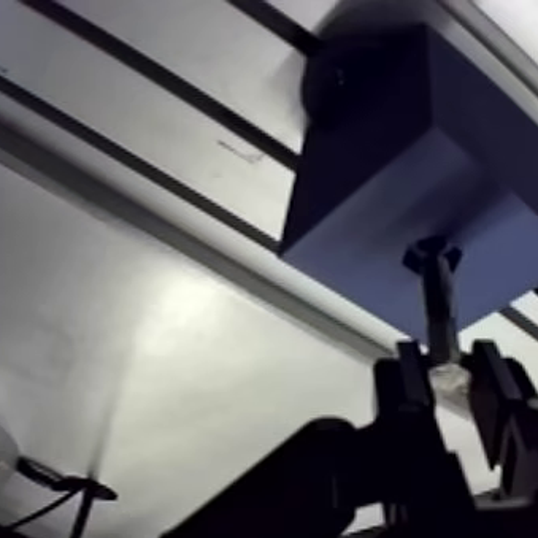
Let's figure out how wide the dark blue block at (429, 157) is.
Somewhere near 10.9 cm.
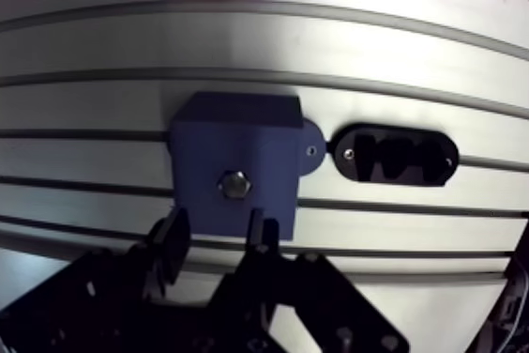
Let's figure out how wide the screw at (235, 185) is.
Somewhere near 1.8 cm.
